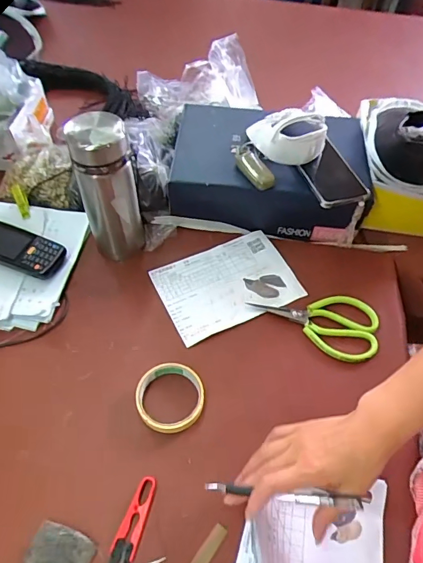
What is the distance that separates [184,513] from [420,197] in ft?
1.87

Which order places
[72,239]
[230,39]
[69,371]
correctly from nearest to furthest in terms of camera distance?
[69,371]
[72,239]
[230,39]

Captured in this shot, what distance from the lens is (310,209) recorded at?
68.1 cm

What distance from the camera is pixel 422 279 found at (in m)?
0.72

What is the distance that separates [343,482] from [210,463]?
168 millimetres

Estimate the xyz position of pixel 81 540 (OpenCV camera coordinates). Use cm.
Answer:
(-14.1, 28.2, 46.4)

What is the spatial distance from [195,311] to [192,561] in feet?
1.04

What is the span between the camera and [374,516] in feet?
1.59

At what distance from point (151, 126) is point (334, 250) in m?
0.44

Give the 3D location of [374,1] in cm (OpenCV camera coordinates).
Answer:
(69.3, -119.1, 181.6)

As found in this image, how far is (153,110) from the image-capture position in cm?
95.4

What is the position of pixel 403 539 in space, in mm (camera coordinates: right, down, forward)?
(212, 286, 471)

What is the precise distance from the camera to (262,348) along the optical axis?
603mm

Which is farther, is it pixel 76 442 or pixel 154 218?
pixel 154 218

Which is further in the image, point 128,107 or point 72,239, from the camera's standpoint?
point 128,107

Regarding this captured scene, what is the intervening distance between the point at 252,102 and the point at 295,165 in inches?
11.12

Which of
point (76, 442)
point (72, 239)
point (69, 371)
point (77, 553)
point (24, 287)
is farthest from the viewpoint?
point (72, 239)

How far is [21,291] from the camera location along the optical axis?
64.6 centimetres

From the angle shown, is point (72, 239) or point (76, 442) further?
point (72, 239)

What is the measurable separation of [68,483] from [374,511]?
35.4 centimetres

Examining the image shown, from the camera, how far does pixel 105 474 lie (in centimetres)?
50.2

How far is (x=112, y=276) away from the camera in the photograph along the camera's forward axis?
0.70 m

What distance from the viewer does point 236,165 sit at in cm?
69.7
